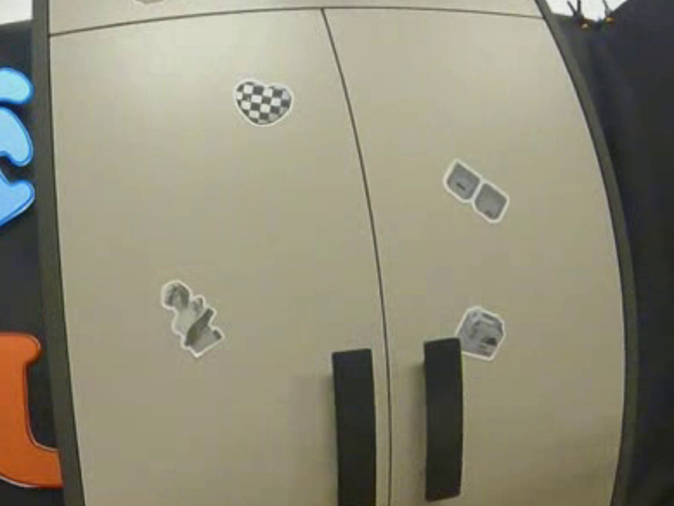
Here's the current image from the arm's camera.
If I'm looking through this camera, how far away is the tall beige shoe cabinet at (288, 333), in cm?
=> 45.4 centimetres
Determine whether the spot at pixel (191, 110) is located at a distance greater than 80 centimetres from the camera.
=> nope
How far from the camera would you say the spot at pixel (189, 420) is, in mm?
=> 428 millimetres
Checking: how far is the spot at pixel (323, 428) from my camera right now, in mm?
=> 453 millimetres
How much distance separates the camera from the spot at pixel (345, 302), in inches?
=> 18.4 inches
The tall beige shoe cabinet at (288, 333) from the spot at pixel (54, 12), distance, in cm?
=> 39.5 centimetres
